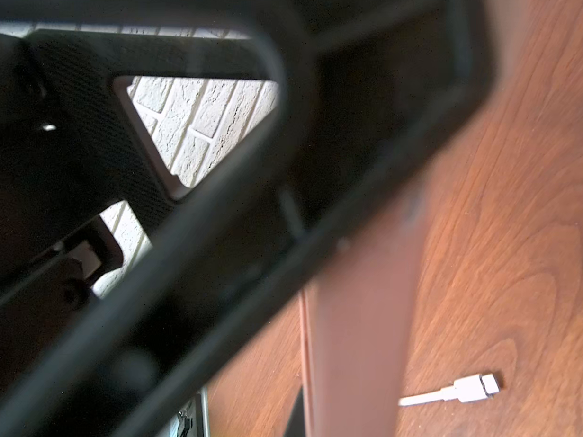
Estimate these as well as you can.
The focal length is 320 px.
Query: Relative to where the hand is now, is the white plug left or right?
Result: right
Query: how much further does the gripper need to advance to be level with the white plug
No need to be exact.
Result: approx. 5 centimeters
